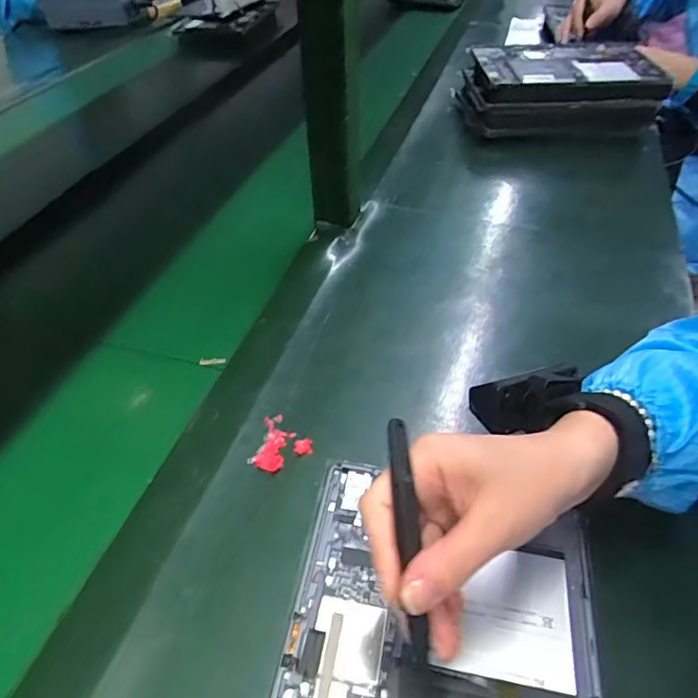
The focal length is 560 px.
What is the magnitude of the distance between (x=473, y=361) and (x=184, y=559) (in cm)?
27.3

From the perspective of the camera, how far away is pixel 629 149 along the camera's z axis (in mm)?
776

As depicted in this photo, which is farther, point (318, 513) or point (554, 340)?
point (554, 340)

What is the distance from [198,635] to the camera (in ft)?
1.02

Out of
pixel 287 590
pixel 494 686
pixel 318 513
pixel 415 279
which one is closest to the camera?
pixel 494 686

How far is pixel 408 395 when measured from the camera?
453 millimetres

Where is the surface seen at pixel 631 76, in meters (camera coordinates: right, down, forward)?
(0.398, -0.385, 0.778)

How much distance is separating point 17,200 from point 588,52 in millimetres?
1353

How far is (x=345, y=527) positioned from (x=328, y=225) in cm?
35.7

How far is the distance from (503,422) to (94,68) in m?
1.28

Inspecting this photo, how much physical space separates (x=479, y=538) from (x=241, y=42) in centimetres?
126.9

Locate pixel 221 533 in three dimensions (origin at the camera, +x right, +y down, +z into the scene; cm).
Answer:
(-8.1, 11.8, 35.7)

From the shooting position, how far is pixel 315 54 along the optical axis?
487 mm

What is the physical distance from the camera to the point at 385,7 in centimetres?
132.6

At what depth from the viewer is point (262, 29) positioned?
49.23 inches

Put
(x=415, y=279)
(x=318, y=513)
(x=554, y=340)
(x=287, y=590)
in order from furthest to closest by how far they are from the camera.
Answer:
1. (x=415, y=279)
2. (x=554, y=340)
3. (x=318, y=513)
4. (x=287, y=590)

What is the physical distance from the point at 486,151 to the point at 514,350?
393 millimetres

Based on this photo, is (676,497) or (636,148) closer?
(676,497)

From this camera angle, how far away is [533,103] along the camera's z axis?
76.2cm

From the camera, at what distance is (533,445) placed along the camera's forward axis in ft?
0.89

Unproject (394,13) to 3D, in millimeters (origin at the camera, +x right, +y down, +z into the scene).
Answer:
(112, -819, 1349)

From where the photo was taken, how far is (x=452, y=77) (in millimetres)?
869

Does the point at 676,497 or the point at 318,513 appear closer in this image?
the point at 676,497
